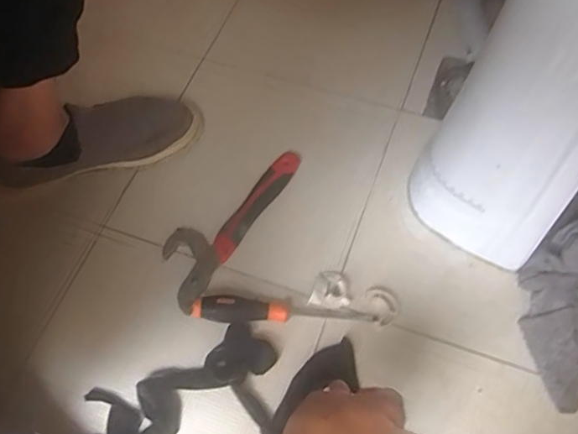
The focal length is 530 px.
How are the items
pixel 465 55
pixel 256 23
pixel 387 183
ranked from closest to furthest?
pixel 387 183 → pixel 465 55 → pixel 256 23

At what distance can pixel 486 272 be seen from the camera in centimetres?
61.1

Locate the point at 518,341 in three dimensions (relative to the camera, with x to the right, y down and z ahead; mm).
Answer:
(246, 133, 566)

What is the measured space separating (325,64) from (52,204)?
43.1 centimetres

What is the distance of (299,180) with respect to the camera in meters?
0.701

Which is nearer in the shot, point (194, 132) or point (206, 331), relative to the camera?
point (206, 331)

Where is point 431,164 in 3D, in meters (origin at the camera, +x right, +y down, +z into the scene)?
(0.158, -0.058, 0.595)

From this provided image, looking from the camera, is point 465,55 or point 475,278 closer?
point 475,278

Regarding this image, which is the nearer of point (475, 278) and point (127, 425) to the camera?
point (127, 425)

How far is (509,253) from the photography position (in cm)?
58.9

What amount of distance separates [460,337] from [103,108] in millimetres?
513

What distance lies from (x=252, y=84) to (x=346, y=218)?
25.3 centimetres

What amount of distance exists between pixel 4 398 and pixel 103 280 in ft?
0.540

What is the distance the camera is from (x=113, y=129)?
0.674m

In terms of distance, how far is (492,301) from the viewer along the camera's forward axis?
59.3 cm

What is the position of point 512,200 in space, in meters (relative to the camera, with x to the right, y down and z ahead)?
(0.224, -0.016, 0.538)

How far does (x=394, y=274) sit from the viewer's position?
2.035ft

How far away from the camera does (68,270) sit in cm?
63.2

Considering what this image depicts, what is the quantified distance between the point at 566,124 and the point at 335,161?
1.000 feet

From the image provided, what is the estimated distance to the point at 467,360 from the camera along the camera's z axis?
56.3 centimetres

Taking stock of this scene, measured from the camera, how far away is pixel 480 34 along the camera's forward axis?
0.746 meters

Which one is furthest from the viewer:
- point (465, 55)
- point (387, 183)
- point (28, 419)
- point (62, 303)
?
point (465, 55)

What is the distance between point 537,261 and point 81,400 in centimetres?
51.8
